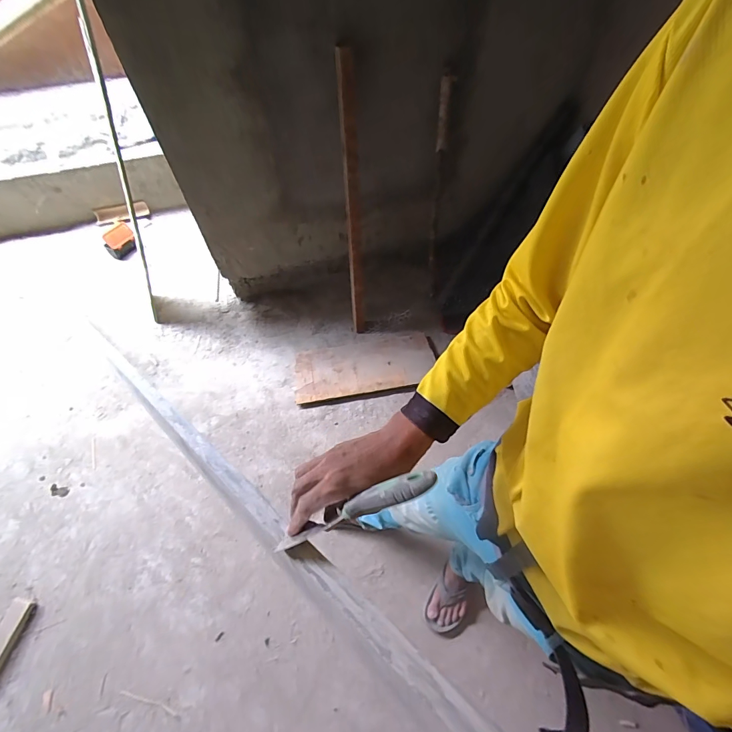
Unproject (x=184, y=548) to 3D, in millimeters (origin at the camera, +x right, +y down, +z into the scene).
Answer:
(-573, 575, 1173)

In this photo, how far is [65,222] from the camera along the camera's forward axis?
6.487 ft

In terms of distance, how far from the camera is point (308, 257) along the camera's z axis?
5.257ft

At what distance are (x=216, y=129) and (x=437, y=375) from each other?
1.035 m

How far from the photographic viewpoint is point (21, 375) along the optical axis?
4.912 ft

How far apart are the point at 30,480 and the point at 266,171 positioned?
4.338ft

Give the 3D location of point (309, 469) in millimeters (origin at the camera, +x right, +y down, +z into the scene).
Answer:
(-61, 112, 404)

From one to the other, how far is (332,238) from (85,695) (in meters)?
1.637

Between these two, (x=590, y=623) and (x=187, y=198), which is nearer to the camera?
(x=590, y=623)

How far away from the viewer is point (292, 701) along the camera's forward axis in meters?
0.986

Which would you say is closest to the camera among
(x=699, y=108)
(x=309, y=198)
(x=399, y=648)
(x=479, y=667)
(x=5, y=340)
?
(x=699, y=108)

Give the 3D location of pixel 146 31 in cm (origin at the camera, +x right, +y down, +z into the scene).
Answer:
(-43.5, -66.2, 73.8)

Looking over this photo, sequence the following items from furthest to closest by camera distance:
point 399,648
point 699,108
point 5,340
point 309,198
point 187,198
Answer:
point 5,340
point 309,198
point 187,198
point 399,648
point 699,108

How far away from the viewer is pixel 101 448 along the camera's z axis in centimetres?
132.7

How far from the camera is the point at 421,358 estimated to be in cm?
145.9

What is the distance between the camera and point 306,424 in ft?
4.501

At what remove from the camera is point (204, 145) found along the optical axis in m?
1.061

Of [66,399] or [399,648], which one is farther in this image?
[66,399]

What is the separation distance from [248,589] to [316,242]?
126.7cm

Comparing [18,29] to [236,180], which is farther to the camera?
[18,29]

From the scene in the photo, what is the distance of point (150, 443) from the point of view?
1.351m

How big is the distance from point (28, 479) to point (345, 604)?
58.63 inches

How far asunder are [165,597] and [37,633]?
0.358m
